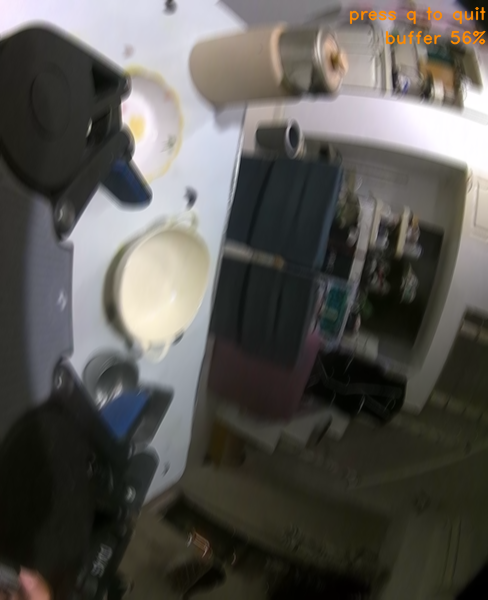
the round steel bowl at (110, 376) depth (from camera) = 0.42 meters.
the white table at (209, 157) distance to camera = 0.46 meters.
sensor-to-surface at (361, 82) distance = 1.38 meters.
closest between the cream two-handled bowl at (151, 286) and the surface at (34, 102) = The surface at (34, 102).
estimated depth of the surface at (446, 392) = 1.38 meters.
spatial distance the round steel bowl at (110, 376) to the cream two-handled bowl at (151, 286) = 0.16 meters.
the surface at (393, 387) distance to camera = 1.56 meters.
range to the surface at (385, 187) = 1.84 meters.
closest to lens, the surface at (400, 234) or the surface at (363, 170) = The surface at (400, 234).
